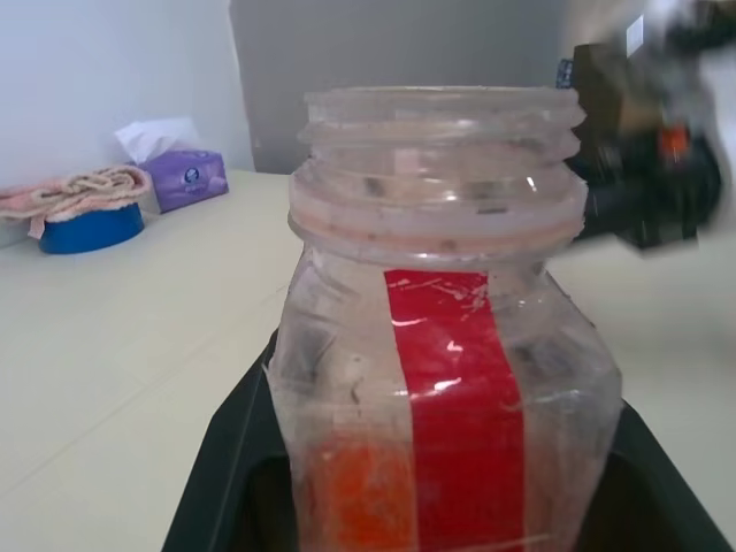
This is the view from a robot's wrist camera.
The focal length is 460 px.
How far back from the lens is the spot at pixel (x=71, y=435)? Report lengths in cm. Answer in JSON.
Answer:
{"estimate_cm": 26.0}
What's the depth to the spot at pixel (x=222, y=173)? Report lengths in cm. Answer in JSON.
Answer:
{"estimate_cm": 68.9}
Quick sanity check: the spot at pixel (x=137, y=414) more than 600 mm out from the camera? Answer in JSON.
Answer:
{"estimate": false}
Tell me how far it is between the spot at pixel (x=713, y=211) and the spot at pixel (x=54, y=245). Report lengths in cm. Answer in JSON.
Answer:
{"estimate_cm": 59.8}
